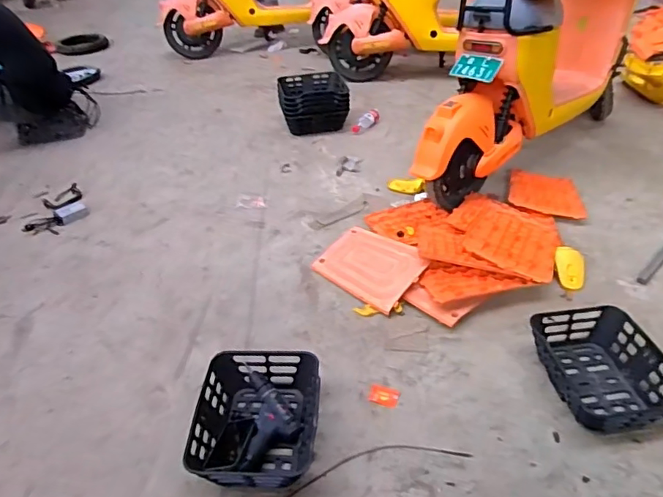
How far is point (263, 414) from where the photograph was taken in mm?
1124

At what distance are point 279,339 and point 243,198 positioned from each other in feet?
2.511

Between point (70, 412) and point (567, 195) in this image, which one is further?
point (567, 195)

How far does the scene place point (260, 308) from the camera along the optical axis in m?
1.457

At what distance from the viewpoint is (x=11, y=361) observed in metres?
1.417

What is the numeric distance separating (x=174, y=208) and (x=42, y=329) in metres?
0.642

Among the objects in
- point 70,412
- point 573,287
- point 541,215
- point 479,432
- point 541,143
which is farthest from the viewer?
point 541,143

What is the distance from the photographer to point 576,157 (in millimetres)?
2099

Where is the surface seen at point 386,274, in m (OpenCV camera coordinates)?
(0.167, 0.078, 1.534)

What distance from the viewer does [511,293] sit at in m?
1.513

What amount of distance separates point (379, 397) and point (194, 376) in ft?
1.578

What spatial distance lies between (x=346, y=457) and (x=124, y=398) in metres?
0.582

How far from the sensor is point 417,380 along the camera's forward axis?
125.5 cm

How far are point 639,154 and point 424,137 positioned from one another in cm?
109.3

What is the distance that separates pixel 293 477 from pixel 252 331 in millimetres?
438

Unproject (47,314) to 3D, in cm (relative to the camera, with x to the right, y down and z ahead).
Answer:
(-88.2, 20.4, 155.1)

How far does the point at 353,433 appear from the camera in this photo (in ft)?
3.806

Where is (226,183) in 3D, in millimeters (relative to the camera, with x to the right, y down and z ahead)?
(-446, -277, 2128)

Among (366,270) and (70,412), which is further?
(366,270)

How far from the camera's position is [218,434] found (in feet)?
3.720

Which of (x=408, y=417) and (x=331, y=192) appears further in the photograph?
(x=331, y=192)

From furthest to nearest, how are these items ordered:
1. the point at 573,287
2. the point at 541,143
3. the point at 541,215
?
the point at 541,143, the point at 541,215, the point at 573,287

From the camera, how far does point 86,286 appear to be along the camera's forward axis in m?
1.619
